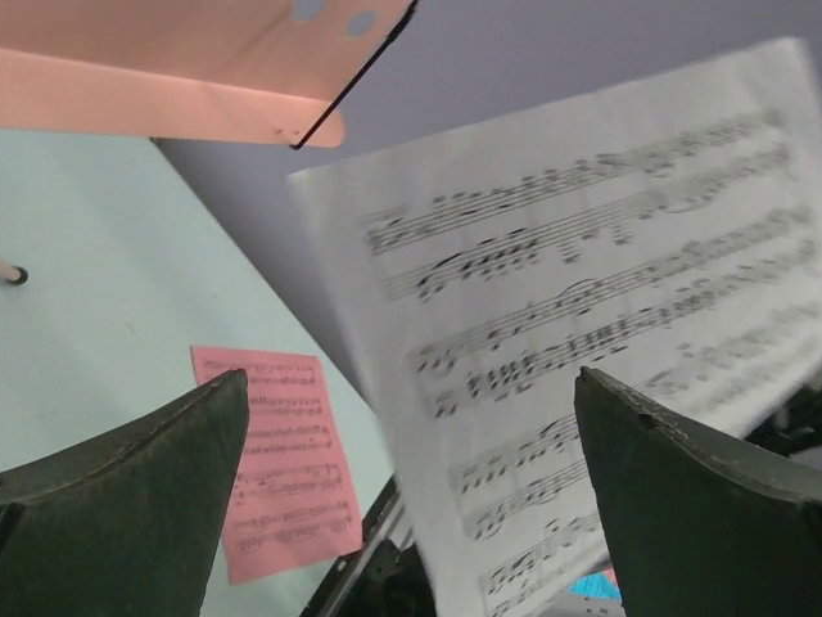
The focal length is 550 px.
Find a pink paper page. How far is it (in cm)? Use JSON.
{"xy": [293, 526], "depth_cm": 69.3}
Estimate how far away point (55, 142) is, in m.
0.737
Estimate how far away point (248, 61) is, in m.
0.282
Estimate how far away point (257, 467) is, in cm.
70.0
